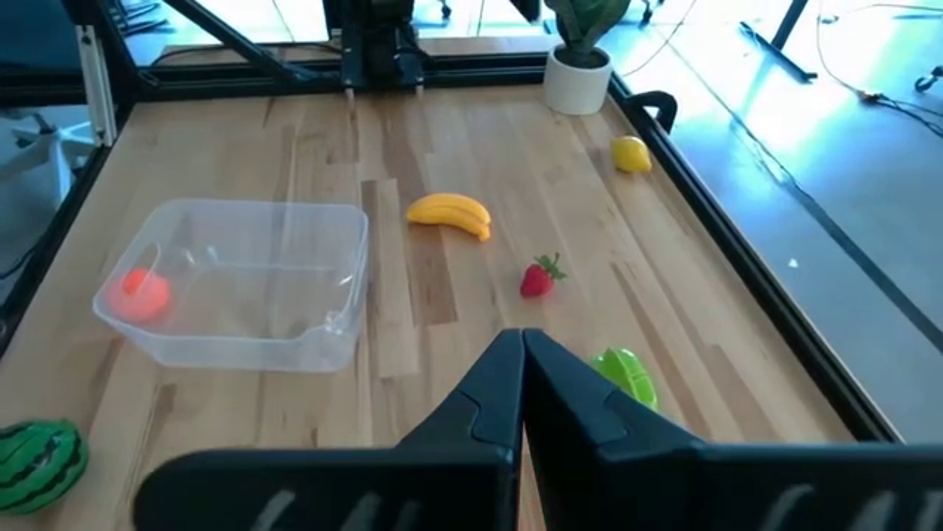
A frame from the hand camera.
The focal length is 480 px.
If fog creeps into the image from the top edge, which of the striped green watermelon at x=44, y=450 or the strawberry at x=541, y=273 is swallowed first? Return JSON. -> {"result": "the strawberry"}
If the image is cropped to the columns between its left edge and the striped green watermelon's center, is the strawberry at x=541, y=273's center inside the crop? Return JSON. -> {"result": "no"}
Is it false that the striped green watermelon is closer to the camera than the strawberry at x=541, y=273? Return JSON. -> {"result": "no"}
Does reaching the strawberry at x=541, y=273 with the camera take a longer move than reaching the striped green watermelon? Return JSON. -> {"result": "yes"}
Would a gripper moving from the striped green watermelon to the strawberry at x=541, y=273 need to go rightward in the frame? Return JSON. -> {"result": "yes"}
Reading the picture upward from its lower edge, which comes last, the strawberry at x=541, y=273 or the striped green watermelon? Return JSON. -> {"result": "the strawberry"}
